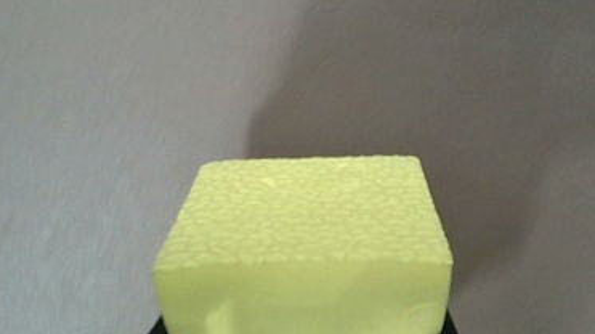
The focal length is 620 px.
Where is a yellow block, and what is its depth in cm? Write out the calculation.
Pixel: (303, 270)
Edge pixels: (162, 316), (443, 316)
Size in the image = 443 − 162 = 281 px
True size ≈ 5.5 cm
Depth = focal length × true size / size in the image = 620 × 5.5 / 281 = 12.1 cm
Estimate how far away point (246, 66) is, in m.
0.187
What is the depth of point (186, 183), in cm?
19.2
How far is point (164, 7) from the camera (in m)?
0.184
